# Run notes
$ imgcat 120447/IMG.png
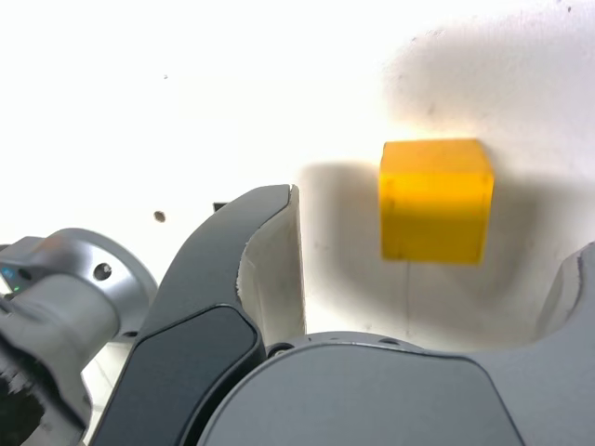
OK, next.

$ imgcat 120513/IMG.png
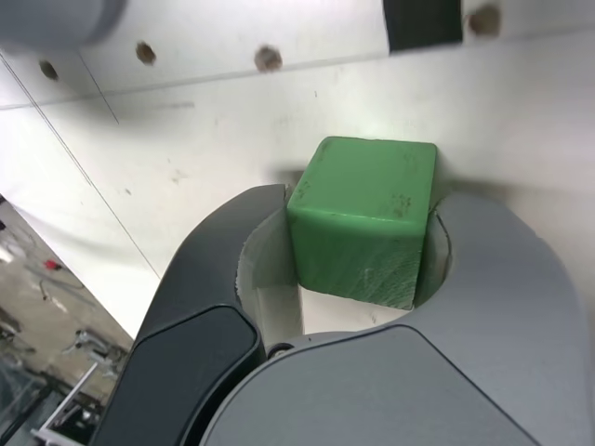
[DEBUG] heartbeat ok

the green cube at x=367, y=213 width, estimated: 3.9 centimeters.
